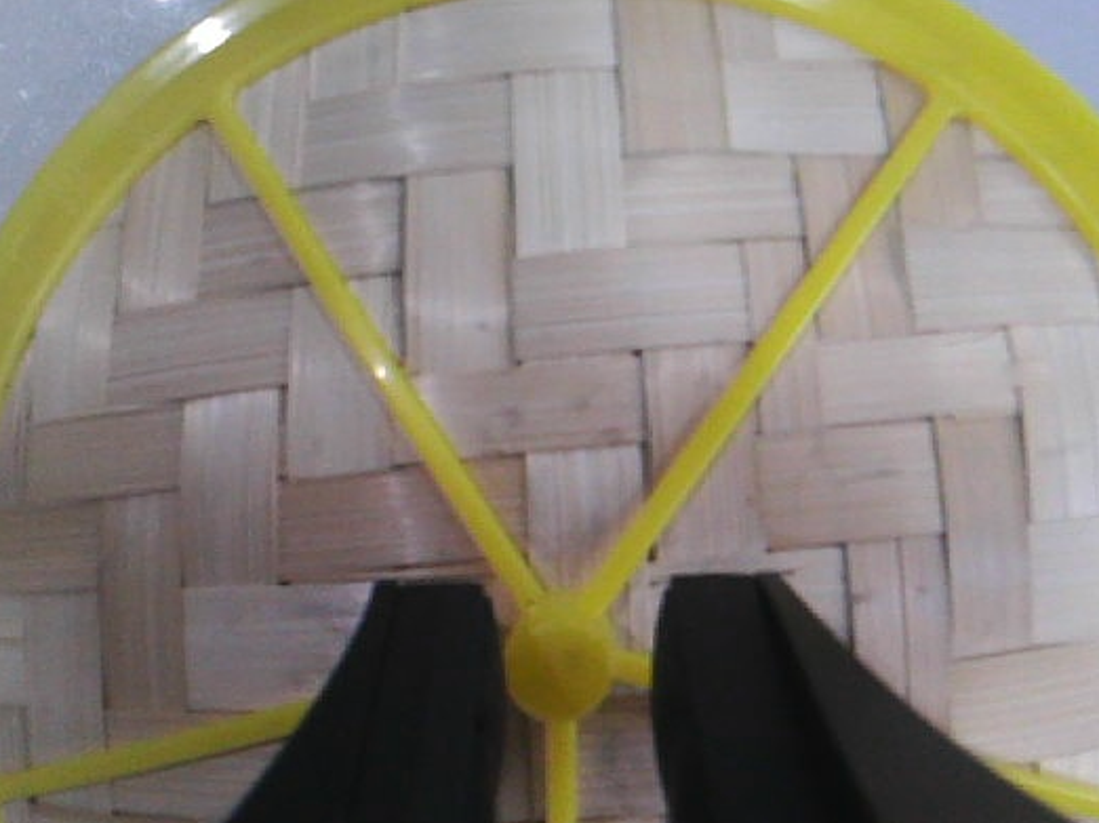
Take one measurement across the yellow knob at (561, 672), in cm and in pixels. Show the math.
Real size ≈ 1.6 cm
Opposite edges: (561, 592), (561, 720)
Size in the image = 720 − 592 = 128 px
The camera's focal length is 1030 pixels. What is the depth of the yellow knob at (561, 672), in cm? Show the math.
Distance = focal length × real size / size in the image = 1030 × 1.6 / 128 = 12.9 cm
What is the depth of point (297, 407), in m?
0.149
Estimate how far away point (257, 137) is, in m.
0.158
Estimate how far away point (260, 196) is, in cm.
15.6
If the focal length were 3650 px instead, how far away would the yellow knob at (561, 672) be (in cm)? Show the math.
Distance = focal length × real size / size in the image = 3650 × 1.6 / 128 = 45.6 cm
